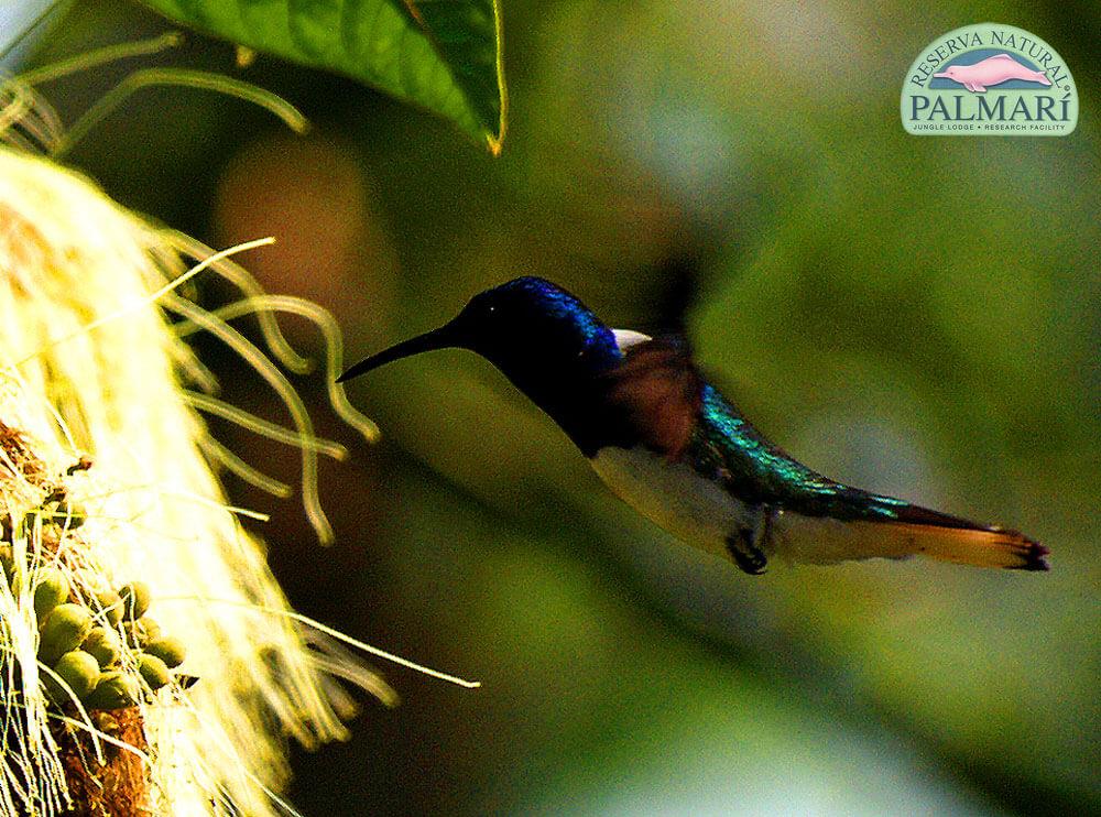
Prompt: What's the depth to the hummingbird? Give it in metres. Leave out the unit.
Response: 0.319

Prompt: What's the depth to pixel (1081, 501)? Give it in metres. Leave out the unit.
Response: 0.443

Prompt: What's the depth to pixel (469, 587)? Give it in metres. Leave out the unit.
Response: 0.425

